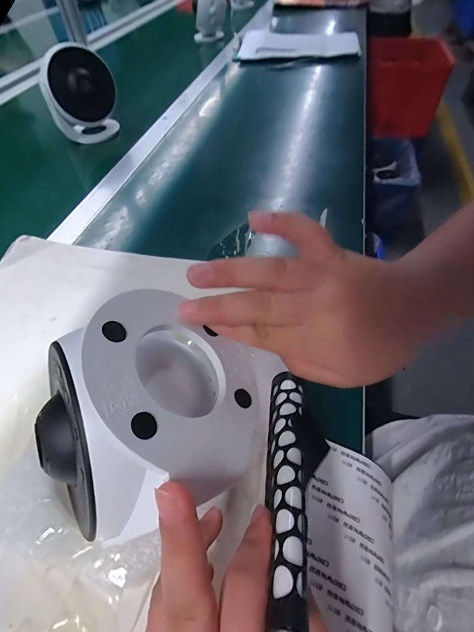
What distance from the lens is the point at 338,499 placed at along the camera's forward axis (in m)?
0.220

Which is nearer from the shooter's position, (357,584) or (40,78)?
(357,584)

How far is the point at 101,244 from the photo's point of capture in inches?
16.00

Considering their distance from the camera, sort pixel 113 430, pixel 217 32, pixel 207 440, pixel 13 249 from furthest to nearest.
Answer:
pixel 217 32, pixel 13 249, pixel 207 440, pixel 113 430

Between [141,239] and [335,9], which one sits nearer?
[141,239]

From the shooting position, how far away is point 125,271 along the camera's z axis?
0.375m

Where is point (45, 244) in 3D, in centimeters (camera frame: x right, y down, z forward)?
(-22.8, -8.5, 39.2)

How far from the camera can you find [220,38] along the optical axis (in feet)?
3.261

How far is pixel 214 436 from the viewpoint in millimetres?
148

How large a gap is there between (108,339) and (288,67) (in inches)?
35.12

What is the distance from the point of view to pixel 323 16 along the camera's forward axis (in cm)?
125.8

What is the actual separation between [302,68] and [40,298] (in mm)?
798

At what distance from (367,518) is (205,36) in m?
1.212

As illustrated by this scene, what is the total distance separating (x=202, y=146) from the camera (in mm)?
560

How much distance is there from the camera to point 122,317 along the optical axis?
152 millimetres

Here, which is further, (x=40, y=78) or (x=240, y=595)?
(x=40, y=78)

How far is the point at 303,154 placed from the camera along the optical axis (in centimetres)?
52.3

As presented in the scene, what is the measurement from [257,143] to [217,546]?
0.570 m

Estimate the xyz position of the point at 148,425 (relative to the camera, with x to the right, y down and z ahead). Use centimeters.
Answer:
(-3.5, 4.3, 13.0)

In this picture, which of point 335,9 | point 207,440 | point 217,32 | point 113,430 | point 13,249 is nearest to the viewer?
point 113,430

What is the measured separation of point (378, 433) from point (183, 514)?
1.146 ft

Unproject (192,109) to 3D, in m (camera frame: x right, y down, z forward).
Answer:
(-0.085, -0.392, 0.629)

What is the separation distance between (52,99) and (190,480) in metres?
0.642
